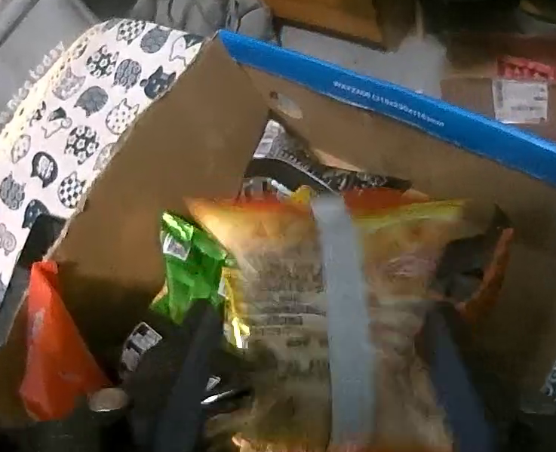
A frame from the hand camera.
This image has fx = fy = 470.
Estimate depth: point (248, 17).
32.5 inches
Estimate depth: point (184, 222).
11.3 inches
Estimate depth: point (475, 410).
3.0 inches
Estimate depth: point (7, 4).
16.2 inches
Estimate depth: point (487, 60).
24.0 inches
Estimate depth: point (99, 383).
8.3 inches
